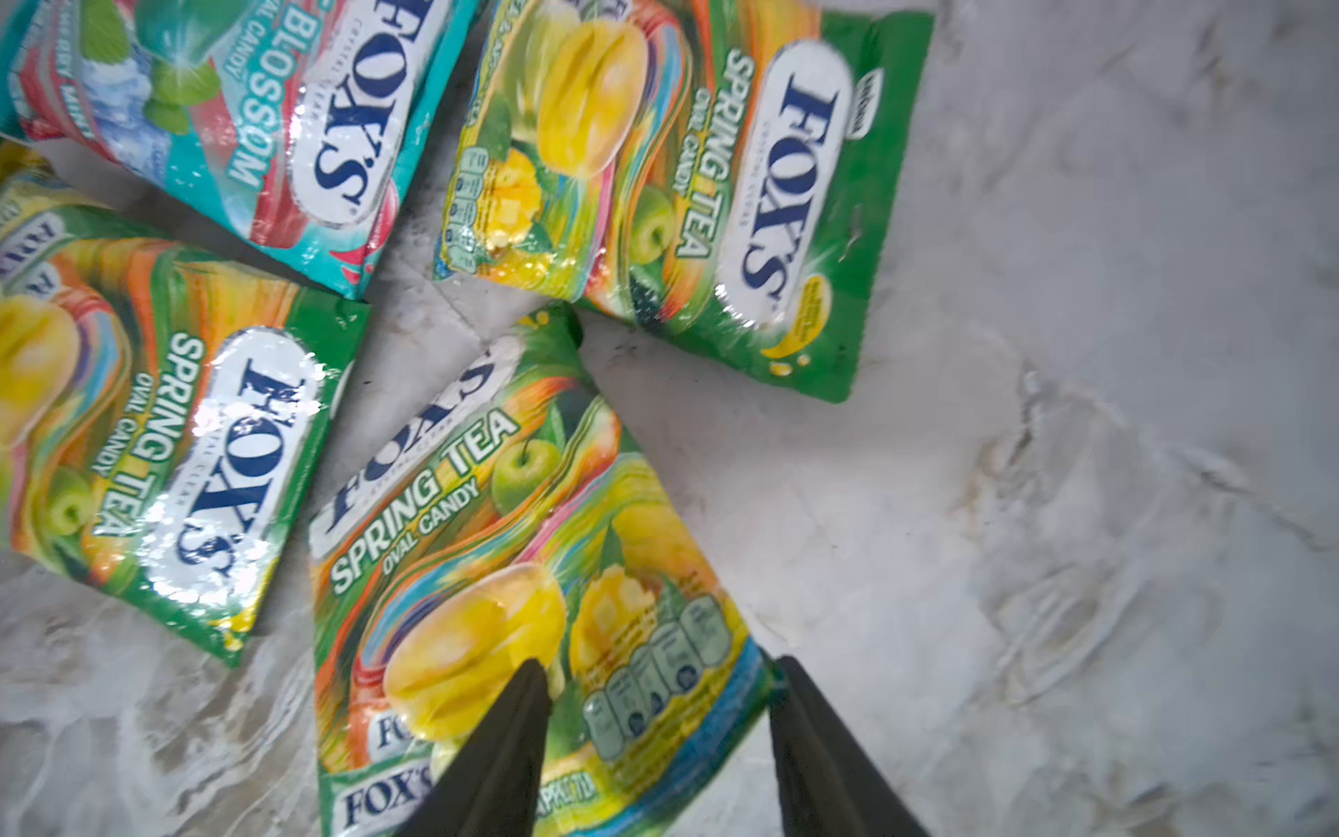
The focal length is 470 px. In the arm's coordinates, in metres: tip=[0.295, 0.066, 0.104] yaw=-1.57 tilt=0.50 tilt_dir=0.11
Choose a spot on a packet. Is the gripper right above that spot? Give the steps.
Packet: pixel (504, 545)
Spot straight below the gripper: (654, 683)
Error right in the picture ~ -0.039 m
Error up in the picture ~ 0.020 m
Picture right, in the arm's axes = (cos(yaw), sin(yaw)) = (cos(-1.57), sin(-1.57)) = (0.001, -1.000)
Picture up, in the arm's axes = (-sin(yaw), cos(yaw)) = (1.000, 0.001)
Move = error right * picture right + error up * picture up = -0.039 * (0.001, -1.000) + 0.020 * (1.000, 0.001) = (0.020, 0.039) m
Goal = tip + move = (0.295, 0.066) + (0.020, 0.039) = (0.315, 0.105) m
Distance to move = sqrt(0.020**2 + 0.039**2) = 0.044 m
Lined up (within 0.02 m)? 0.044 >= 0.02, so no
